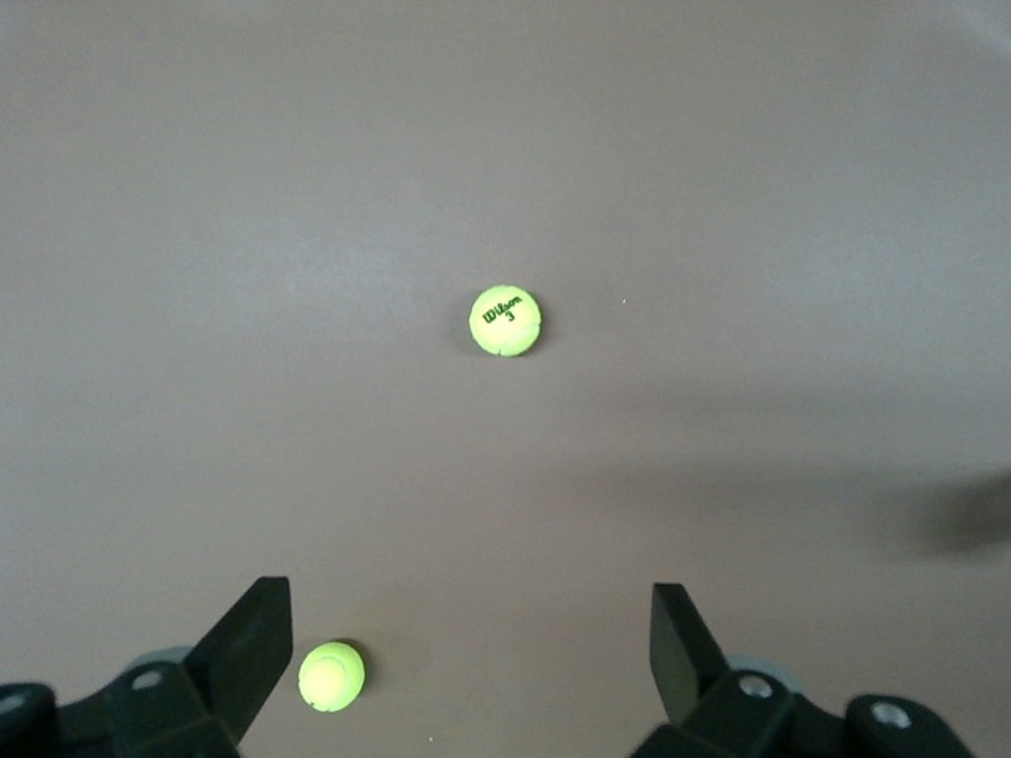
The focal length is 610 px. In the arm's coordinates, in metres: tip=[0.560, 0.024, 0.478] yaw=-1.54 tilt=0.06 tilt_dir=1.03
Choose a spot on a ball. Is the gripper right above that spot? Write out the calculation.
Ball: pixel (503, 315)
Going straight down, the gripper lands at: (524, 418)
Error right in the picture ≈ -0.016 m
Error up in the picture ≈ 0.105 m
Picture right, in the arm's axes = (cos(yaw), sin(yaw)) = (cos(-1.54), sin(-1.54)) = (0.031, -1.000)
Picture up, in the arm's axes = (-sin(yaw), cos(yaw)) = (1.000, 0.031)
Move = error right · picture right + error up · picture up = -0.016 · (0.031, -1.000) + 0.105 · (1.000, 0.031) = (0.105, 0.019) m
New position = tip + move = (0.560, 0.024) + (0.105, 0.019) = (0.665, 0.043) m
Length of the move = √(0.105² + 0.019²) = 0.107 m
Lined up (within 0.02 m)? 0.107 ≥ 0.02, so no
